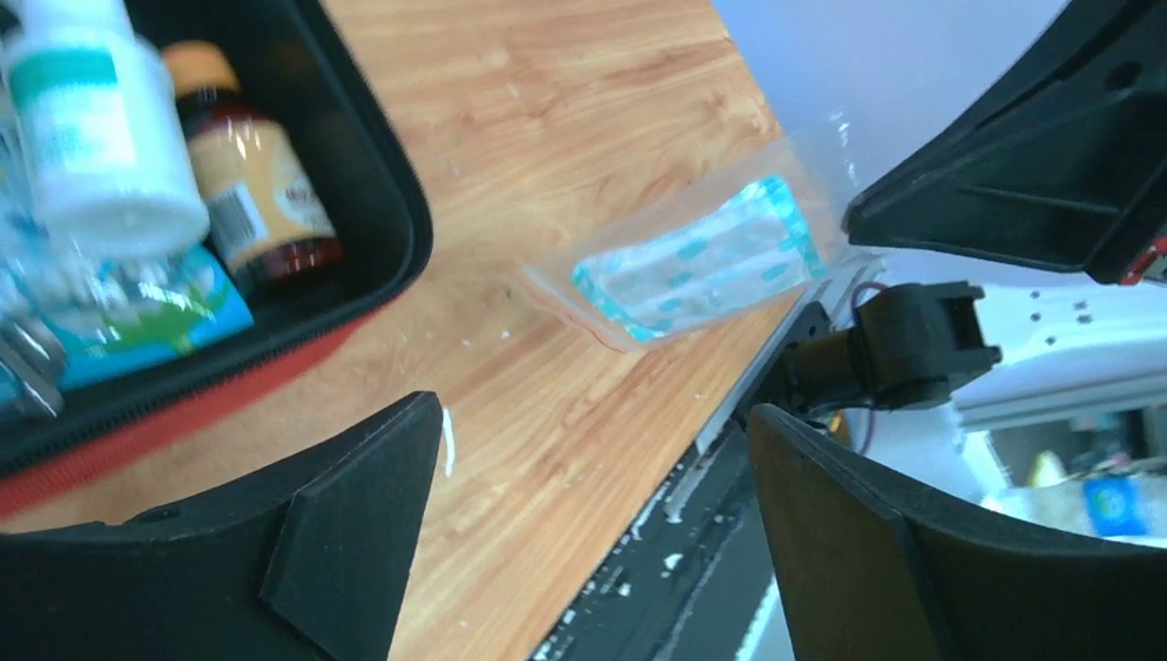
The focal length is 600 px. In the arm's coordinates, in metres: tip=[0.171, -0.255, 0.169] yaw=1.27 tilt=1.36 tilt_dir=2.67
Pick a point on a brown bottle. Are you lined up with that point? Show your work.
Brown bottle: at (273, 233)
Going straight down, the gripper lands at: (361, 491)
Offset right in the image ≈ -0.067 m
Offset up in the image ≈ 0.081 m
Image right, in the arm's axes = (cos(yaw), sin(yaw)) = (cos(1.27), sin(1.27)) = (0.296, 0.955)
Image up, in the arm's axes = (-sin(yaw), cos(yaw)) = (-0.955, 0.296)
Move = offset right * image right + offset up * image up = -0.067 * (0.296, 0.955) + 0.081 * (-0.955, 0.296) = (-0.097, -0.040) m
New position = tip + move = (0.171, -0.255) + (-0.097, -0.040) = (0.074, -0.295) m
Length of the move = sqrt((-0.097)^2 + (-0.040)^2) = 0.105 m
Lined up (within 0.02 m)? 0.105 >= 0.02, so no
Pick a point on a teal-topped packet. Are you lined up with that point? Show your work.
Teal-topped packet: at (670, 282)
Going straight down, the gripper lands at: (361, 491)
Offset right in the image ≈ 0.053 m
Offset up in the image ≈ 0.065 m
Image right, in the arm's axes = (cos(yaw), sin(yaw)) = (cos(1.27), sin(1.27)) = (0.296, 0.955)
Image up, in the arm's axes = (-sin(yaw), cos(yaw)) = (-0.955, 0.296)
Move = offset right * image right + offset up * image up = 0.053 * (0.296, 0.955) + 0.065 * (-0.955, 0.296) = (-0.046, 0.070) m
New position = tip + move = (0.171, -0.255) + (-0.046, 0.070) = (0.125, -0.185) m
Length of the move = sqrt((-0.046)^2 + 0.070^2) = 0.084 m
Lined up (within 0.02 m)? 0.084 >= 0.02, so no
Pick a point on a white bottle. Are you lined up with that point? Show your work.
White bottle: at (119, 207)
Going straight down, the gripper lands at: (361, 491)
Offset right in the image ≈ -0.111 m
Offset up in the image ≈ 0.064 m
Image right, in the arm's axes = (cos(yaw), sin(yaw)) = (cos(1.27), sin(1.27)) = (0.296, 0.955)
Image up, in the arm's axes = (-sin(yaw), cos(yaw)) = (-0.955, 0.296)
Move = offset right * image right + offset up * image up = -0.111 * (0.296, 0.955) + 0.064 * (-0.955, 0.296) = (-0.094, -0.087) m
New position = tip + move = (0.171, -0.255) + (-0.094, -0.087) = (0.077, -0.342) m
Length of the move = sqrt((-0.094)^2 + (-0.087)^2) = 0.128 m
Lined up (within 0.02 m)? 0.128 >= 0.02, so no
